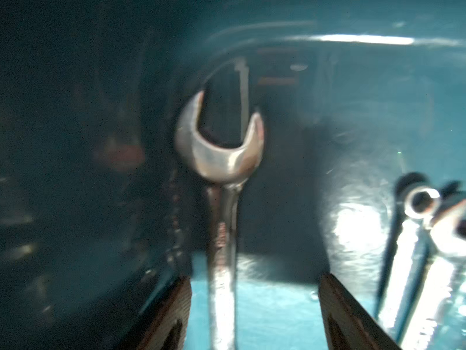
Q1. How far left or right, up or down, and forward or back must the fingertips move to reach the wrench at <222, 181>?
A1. 0.5in left, 1.9in up, 0.3in forward.

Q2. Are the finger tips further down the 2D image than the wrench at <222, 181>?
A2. Yes.

